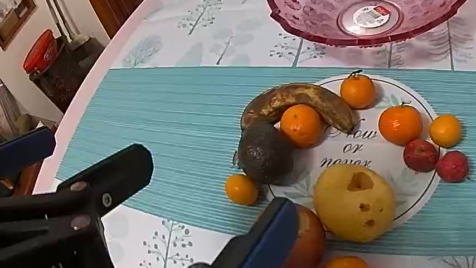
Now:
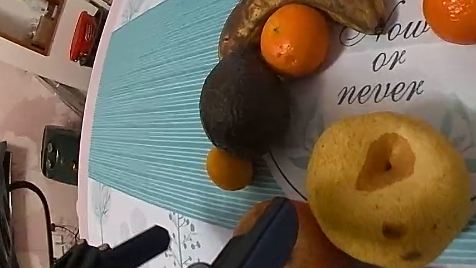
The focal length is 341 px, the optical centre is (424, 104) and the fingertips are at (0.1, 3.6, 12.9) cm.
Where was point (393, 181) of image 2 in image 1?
[363, 190]
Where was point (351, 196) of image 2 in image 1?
[344, 192]
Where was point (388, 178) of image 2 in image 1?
[361, 189]
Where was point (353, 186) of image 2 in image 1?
[345, 188]
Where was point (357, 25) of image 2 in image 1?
[339, 126]
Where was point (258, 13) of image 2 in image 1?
[278, 104]
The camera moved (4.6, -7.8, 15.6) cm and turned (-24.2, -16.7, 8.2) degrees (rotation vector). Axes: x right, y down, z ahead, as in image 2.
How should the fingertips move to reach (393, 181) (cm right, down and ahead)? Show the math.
In image 1: (363, 190)
Lens distortion: small
With the camera's turn undone = (363, 190) rotated by (24.2, 16.7, -8.2) degrees = (467, 43)
Disparity in y = 43 - 181 = -138 px
Pixels from centre = 43 - 104 = -61 px
Depth = (focal length × move down - pixels from centre × move ahead) / disparity = (341 × (-7.8) - (-61) × 15.6) / (-138) = (-2659.8 - (-951.6)) / (-138) = -1708.2 / (-138) = 12.4 cm
Right of the camera = (x - centre x) × depth / focal length = (393 - 424) × 12.4 / 341 = -1.1 cm
Down from the camera = (y - centre y) × depth / focal length = (181 - 104) × 12.4 / 341 = 2.8 cm
From the fingertips = (right, down, depth) - fingertips = (-1.1, 2.8, 12.4) - (0.1, 3.6, 12.9) = (-1.2, -0.8, -0.5) cm
Between the fingers? yes
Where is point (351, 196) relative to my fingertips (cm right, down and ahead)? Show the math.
In image 1: (344, 192)
Lens distortion: small
With the camera's turn undone = (344, 192) rotated by (24.2, 16.7, -8.2) degrees = (449, 48)
Disparity in y = 48 - 196 = -148 px
Pixels from centre = 48 - 104 = -56 px
Depth = (focal length × move down - pixels from centre × move ahead) / disparity = (341 × (-7.8) - (-56) × 15.6) / (-148) = (-2659.8 - (-873.6)) / (-148) = -1786.2 / (-148) = 12.1 cm
Right of the camera ≈ -2.7 cm
Down from the camera ≈ 3.4 cm
From the fingertips = (right, down, depth) - fingertips = (-2.7, 3.4, 12.1) - (0.1, 3.6, 12.9) = (-2.8, -0.2, -0.8) cm
Between the fingers? maybe
